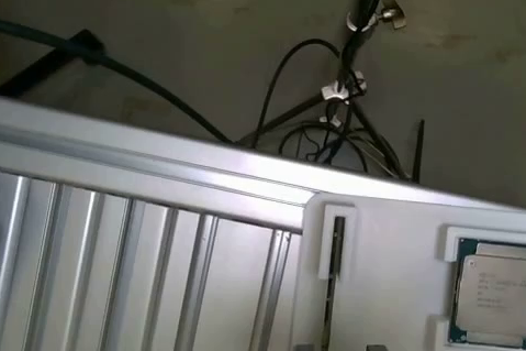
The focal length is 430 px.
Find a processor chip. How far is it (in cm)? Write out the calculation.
Position in the image: (500, 286)
Opposite edges: (494, 345), (504, 242)
Apparent span = sqrt((504 - 494)**2 + (345 - 242)**2) = 103 px
Actual span ~ 5.1 cm
Depth = focal length * actual span / apparent span = 430 * 5.1 / 103 = 21.3 cm
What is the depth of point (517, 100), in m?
1.076
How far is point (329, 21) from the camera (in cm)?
107.9
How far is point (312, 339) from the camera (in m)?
0.223
